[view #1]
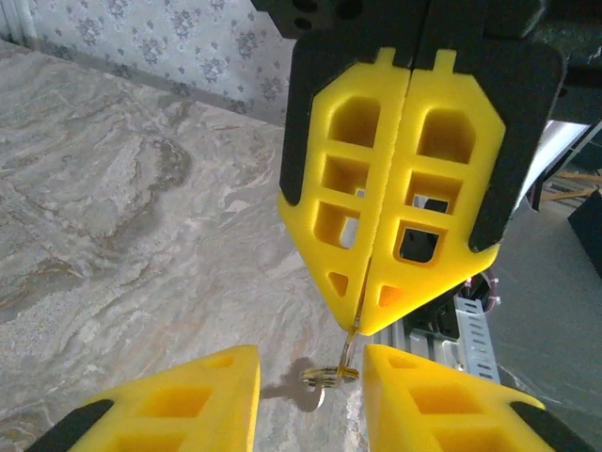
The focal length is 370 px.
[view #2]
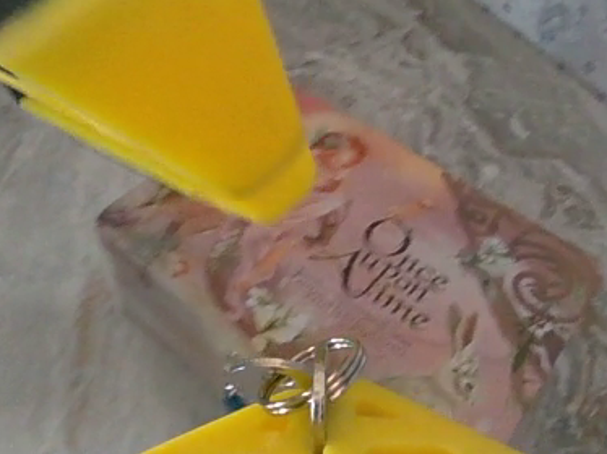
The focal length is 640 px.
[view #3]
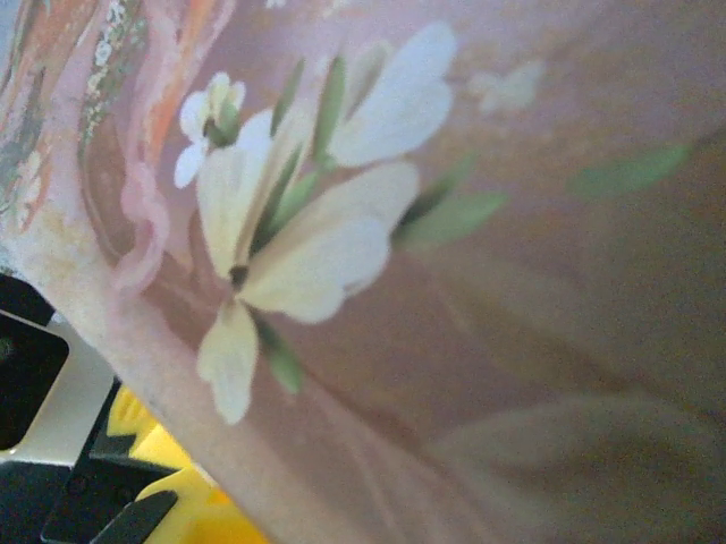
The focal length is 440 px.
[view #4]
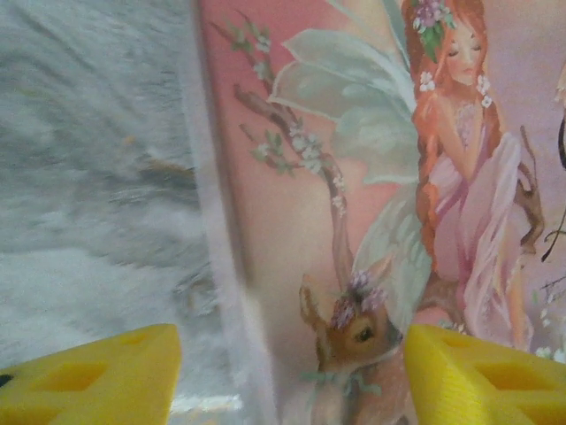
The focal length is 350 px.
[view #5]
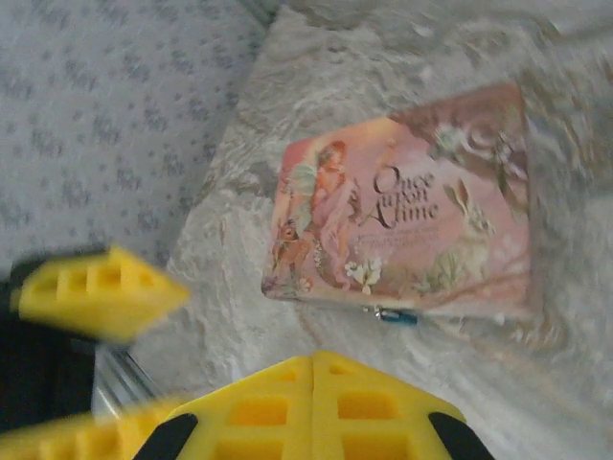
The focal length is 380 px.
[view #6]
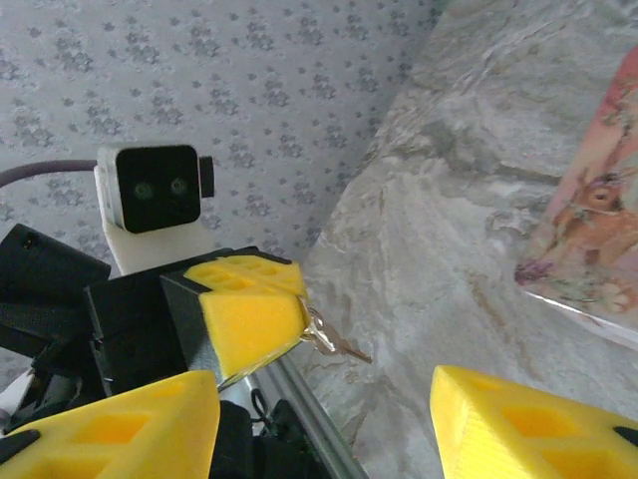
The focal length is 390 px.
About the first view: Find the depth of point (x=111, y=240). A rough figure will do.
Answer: 42 centimetres.
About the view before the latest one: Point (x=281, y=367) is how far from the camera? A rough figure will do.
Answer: 8 centimetres.
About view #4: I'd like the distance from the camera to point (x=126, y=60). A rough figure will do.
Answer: 15 centimetres.
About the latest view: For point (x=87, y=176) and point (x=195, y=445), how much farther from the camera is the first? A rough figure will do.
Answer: 46 centimetres.
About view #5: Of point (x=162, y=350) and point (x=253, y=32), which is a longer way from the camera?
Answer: Point (x=253, y=32).
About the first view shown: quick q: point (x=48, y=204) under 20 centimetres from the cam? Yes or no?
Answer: No.
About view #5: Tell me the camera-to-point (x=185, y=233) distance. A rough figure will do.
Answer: 66 centimetres.
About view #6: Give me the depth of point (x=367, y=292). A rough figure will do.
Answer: 49 centimetres.
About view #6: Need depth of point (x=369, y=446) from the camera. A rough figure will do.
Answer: 39 centimetres.
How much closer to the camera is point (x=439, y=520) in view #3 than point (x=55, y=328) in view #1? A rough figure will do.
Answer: 29 centimetres.
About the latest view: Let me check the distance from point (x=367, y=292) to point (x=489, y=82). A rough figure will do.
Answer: 30 centimetres.
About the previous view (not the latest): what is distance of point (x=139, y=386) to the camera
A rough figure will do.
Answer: 61 centimetres.
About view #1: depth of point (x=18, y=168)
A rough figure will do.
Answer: 45 centimetres.
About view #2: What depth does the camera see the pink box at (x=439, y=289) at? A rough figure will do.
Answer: 35 centimetres.
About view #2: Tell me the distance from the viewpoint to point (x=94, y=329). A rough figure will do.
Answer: 42 centimetres.
